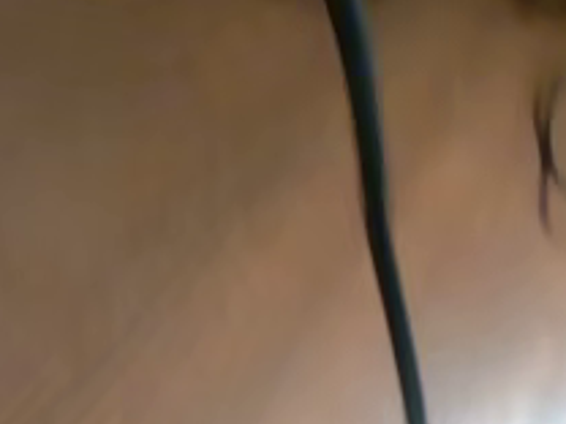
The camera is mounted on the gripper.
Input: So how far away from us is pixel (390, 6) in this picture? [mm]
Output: The camera is 656 mm from pixel (390, 6).
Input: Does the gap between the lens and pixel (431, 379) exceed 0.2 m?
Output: yes
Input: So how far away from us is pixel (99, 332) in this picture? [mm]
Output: It's about 427 mm away.
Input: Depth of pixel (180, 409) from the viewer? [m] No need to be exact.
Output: It's about 0.41 m away.
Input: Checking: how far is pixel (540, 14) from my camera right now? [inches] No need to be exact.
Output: 28 in or so.
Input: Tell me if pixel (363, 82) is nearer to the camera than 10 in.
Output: no
